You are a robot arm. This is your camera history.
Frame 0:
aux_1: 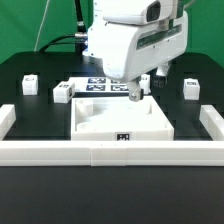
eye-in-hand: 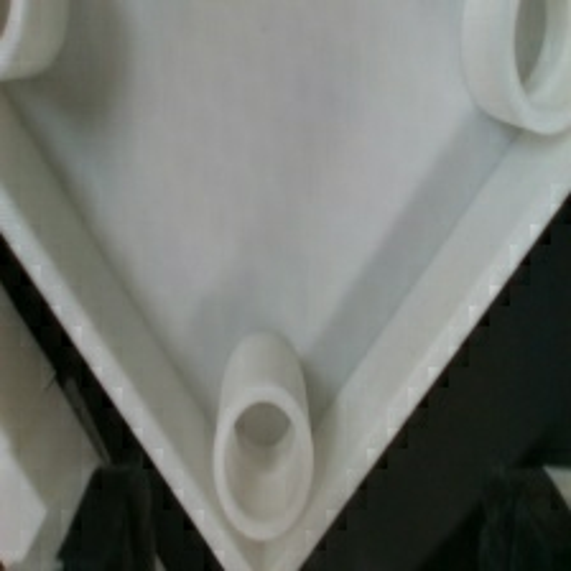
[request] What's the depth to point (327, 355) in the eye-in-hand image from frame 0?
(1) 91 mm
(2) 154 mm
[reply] 2
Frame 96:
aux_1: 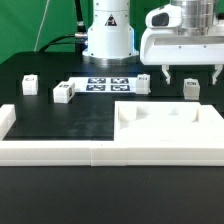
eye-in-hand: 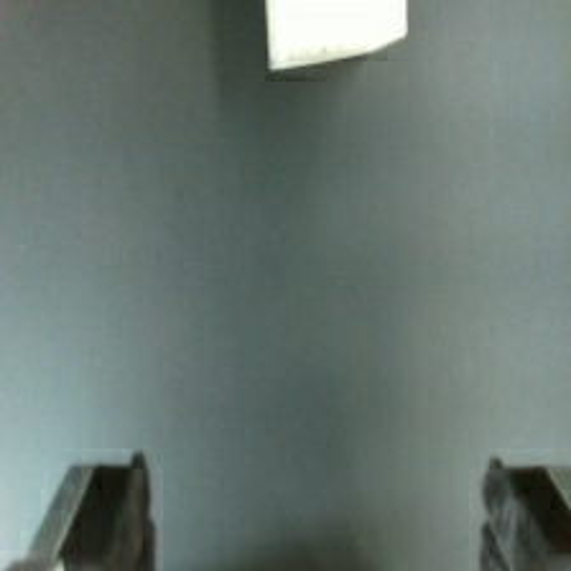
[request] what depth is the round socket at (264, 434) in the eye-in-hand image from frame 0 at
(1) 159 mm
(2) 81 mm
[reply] 1
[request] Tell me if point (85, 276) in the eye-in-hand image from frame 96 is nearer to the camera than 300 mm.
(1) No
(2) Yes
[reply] 2
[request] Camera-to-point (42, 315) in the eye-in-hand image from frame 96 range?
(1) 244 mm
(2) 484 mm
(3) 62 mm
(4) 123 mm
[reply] 4
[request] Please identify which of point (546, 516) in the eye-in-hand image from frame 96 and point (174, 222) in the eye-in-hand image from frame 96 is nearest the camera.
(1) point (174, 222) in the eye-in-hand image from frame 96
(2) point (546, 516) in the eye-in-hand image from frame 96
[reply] 2
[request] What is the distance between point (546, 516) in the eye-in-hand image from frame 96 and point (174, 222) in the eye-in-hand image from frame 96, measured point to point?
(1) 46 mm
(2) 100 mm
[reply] 2
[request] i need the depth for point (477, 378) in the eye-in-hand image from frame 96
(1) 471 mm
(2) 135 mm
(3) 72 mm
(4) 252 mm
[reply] 2
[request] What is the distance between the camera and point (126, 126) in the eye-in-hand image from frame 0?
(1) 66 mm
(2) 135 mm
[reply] 2
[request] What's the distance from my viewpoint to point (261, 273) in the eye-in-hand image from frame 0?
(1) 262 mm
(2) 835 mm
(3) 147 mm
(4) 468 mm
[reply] 3
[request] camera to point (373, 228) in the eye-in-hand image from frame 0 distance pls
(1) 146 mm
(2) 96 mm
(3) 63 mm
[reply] 1
